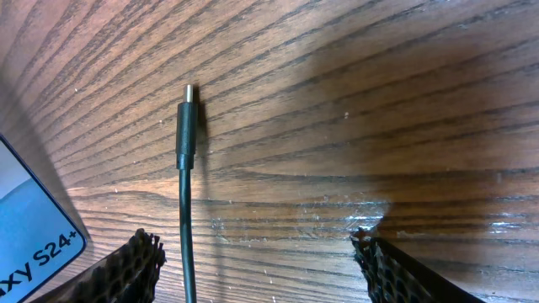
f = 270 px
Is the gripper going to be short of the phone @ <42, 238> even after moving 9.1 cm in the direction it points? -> no
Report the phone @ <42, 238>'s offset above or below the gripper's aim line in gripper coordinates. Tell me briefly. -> It's 4.8 cm down.
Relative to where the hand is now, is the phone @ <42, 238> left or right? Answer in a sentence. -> To bring the tool in line with the phone @ <42, 238>, nudge it left.
